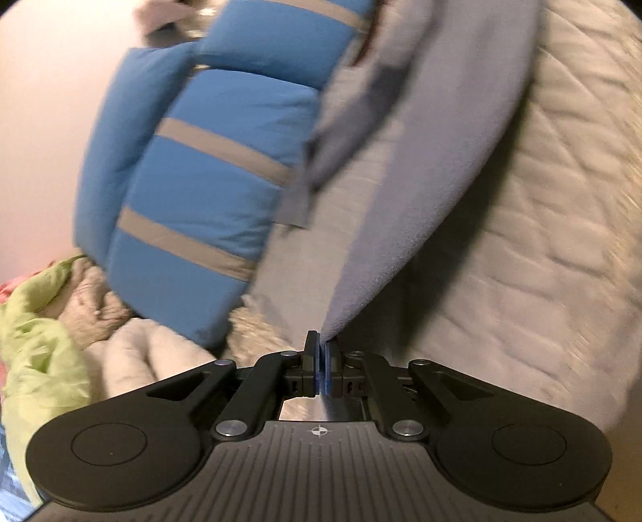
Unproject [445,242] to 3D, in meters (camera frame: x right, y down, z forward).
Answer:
(0.094, -0.022, 0.208)

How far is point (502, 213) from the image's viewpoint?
0.17m

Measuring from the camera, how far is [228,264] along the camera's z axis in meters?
0.57

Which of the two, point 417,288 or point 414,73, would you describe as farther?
point 414,73

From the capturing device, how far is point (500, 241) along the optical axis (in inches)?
6.56

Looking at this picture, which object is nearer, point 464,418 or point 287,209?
point 464,418

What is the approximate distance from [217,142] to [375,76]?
0.35 metres

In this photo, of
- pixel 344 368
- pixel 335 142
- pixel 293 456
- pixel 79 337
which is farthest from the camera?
pixel 79 337

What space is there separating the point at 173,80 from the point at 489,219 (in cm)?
74.0

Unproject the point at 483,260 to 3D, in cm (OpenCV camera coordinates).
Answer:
(10.8, -0.7, 17.6)

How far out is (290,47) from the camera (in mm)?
493

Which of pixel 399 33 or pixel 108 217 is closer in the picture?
pixel 399 33

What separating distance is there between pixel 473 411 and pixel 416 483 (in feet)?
0.09

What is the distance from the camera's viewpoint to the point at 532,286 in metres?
0.14

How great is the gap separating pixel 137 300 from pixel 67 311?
0.20m

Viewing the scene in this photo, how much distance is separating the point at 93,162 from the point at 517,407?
89.2cm

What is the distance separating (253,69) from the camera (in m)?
0.52

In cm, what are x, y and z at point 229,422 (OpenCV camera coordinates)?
(-2.1, 3.6, 6.3)

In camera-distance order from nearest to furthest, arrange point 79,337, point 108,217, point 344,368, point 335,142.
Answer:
point 344,368, point 335,142, point 79,337, point 108,217

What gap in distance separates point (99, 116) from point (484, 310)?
3.026ft

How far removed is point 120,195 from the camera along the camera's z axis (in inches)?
23.84

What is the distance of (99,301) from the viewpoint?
23.08 inches

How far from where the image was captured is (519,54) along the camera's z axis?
13.9 cm
